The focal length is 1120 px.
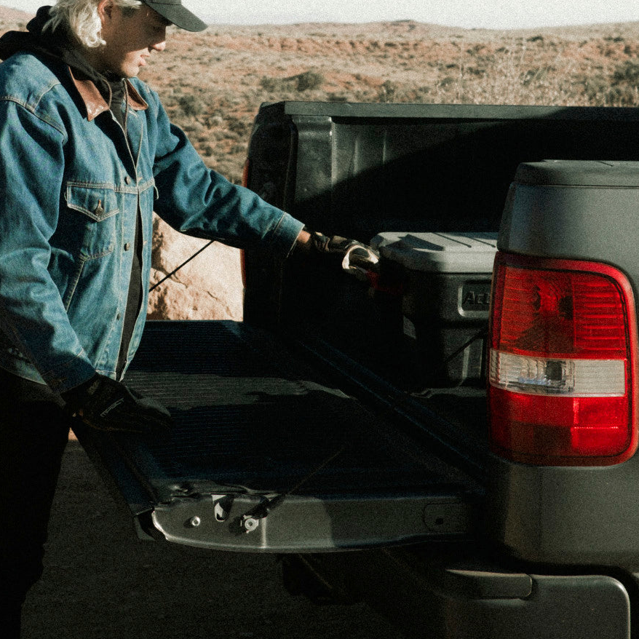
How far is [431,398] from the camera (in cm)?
337

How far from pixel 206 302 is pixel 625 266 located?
19.5 ft

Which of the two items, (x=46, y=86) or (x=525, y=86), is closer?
(x=46, y=86)

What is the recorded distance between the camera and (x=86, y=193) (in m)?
2.65

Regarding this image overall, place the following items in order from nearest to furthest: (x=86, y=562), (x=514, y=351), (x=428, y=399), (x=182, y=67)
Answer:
(x=514, y=351) → (x=428, y=399) → (x=86, y=562) → (x=182, y=67)

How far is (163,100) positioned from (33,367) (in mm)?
32478

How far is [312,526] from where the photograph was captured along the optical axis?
7.46 ft

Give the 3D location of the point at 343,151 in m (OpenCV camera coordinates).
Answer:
(0.08, -0.57, 3.75)

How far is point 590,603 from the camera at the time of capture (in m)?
2.16

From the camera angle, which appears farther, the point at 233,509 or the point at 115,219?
the point at 115,219

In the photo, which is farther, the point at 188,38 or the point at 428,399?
the point at 188,38

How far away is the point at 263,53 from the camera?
5301cm

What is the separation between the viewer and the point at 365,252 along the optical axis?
11.1 ft

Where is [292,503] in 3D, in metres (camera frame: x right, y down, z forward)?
(-0.05, 0.37, 2.26)

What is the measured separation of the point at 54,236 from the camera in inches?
106

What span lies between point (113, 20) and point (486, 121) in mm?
1559

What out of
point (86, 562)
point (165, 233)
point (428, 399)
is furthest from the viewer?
point (165, 233)

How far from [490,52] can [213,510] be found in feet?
166

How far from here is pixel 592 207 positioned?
6.85 ft

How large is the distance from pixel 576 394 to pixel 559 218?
333 millimetres

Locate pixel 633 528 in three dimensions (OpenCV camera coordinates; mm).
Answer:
(597, 397, 2157)

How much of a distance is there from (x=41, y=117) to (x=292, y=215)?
132 centimetres

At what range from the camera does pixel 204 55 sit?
165 ft
